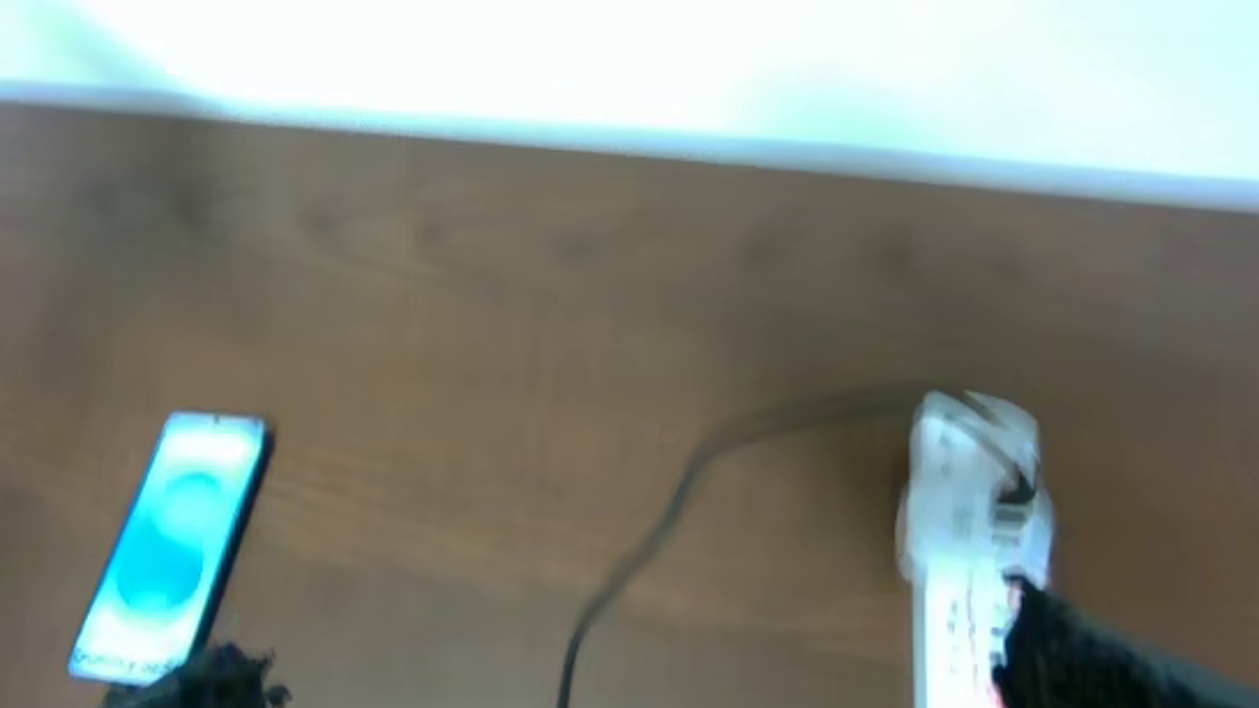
Question: distance camera the phone
Reply in plain English.
Answer: The depth of the phone is 43.8 centimeters.

Question: How long is the phone please? Reply in plain English.
Answer: The maximum extent of the phone is roughly 17.0 centimeters.

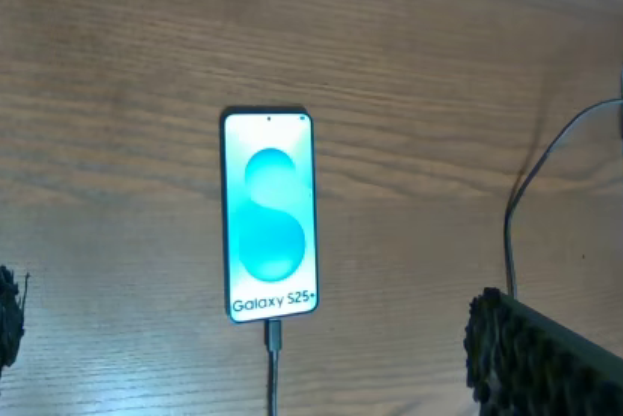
Question: distance camera the phone
Reply in plain English.
Answer: The depth of the phone is 37.2 centimeters.

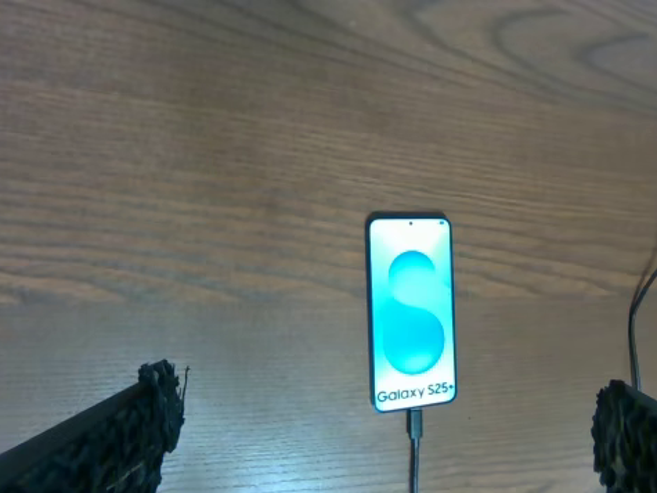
Question: distance camera the phone
Reply in plain English.
Answer: The depth of the phone is 37.2 centimeters.

